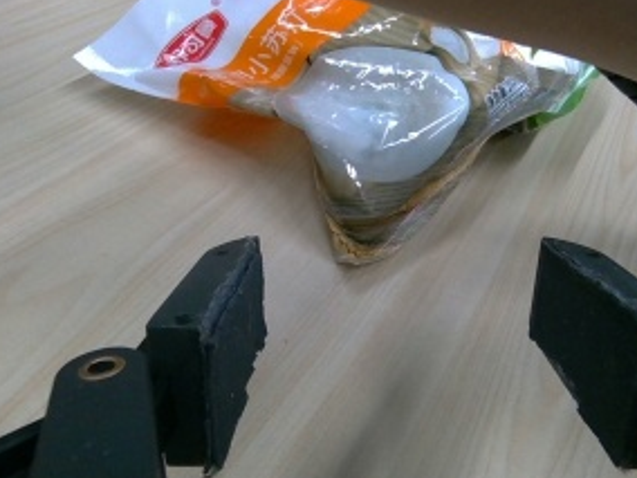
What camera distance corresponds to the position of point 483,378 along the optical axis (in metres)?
0.17

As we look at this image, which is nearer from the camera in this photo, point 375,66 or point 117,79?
point 375,66

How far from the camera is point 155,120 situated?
0.839 feet

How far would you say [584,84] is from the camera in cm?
25.6

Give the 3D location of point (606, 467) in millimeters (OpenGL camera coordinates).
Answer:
(94, -75, -151)

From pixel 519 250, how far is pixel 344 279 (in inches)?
3.26

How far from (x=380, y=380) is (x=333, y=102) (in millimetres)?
125

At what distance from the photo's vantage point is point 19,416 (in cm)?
15.4

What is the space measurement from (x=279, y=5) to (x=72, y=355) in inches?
7.69

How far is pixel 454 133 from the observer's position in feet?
0.69

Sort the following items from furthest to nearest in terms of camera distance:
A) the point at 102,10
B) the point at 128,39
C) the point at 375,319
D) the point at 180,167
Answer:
1. the point at 102,10
2. the point at 128,39
3. the point at 180,167
4. the point at 375,319

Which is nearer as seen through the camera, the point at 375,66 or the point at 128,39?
the point at 375,66

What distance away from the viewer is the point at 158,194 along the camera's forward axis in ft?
0.72

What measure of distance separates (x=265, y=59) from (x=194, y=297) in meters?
0.20

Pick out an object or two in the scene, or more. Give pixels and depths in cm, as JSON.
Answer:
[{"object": "orange-and-white packet", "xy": [353, 86], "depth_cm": 22.9}]

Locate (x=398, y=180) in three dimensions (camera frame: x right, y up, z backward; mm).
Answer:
(33, 24, -200)

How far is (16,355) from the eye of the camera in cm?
16.6

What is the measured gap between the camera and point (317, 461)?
0.489 ft
